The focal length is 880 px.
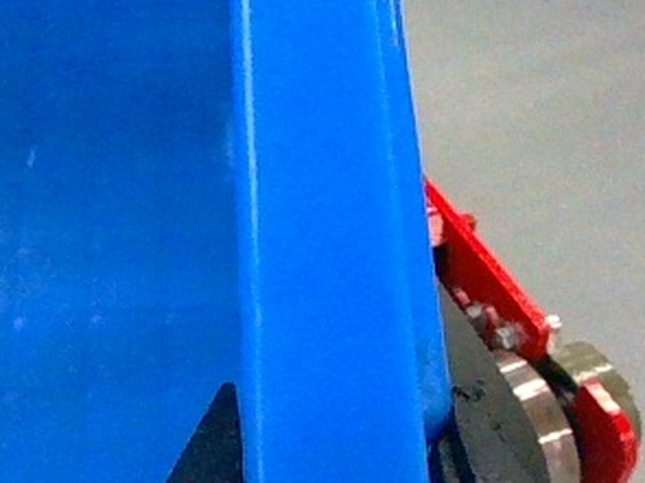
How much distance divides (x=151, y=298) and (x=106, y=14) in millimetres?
96

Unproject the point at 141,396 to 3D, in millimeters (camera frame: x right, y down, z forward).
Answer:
(-48, 41, 232)

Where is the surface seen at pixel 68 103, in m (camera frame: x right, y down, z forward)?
(-0.078, -0.043, 0.264)

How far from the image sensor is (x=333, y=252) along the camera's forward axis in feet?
0.257

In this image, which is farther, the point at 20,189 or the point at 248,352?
the point at 20,189

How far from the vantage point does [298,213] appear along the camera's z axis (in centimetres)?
7.9

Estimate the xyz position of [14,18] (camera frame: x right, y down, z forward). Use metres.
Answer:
(-0.099, -0.072, 0.272)

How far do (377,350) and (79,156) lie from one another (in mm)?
201

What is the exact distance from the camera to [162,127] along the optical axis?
10.25 inches

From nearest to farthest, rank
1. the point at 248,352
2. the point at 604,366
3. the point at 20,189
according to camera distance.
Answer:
the point at 248,352
the point at 20,189
the point at 604,366

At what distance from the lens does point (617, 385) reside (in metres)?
0.475

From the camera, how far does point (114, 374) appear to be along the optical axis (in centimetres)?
23.3

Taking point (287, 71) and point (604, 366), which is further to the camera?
point (604, 366)

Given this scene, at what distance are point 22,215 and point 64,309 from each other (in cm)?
3.3

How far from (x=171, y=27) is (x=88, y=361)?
0.356ft

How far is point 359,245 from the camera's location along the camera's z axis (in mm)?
79

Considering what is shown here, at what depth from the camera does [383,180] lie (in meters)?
0.081

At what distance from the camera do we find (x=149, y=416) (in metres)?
0.230

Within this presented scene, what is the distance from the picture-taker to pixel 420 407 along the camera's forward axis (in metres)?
0.075

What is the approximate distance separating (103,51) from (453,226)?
302mm

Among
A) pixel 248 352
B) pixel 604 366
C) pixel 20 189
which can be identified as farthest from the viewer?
pixel 604 366

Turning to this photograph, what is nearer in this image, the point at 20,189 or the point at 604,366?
the point at 20,189

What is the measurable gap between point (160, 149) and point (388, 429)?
0.197 metres
